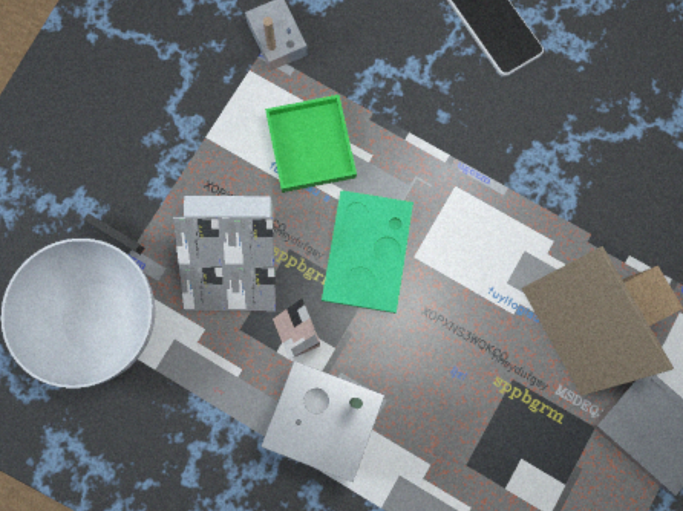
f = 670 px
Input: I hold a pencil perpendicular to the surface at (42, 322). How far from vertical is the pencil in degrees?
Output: 49°.
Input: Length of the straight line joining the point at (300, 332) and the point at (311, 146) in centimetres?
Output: 25 centimetres.
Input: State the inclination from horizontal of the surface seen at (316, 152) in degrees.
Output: 0°.
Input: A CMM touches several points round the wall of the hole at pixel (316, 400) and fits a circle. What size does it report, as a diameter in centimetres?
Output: 3 centimetres.
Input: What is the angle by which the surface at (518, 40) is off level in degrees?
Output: 0°.
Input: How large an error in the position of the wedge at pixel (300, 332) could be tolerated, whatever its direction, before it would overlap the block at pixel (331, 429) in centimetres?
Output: 1 centimetre.
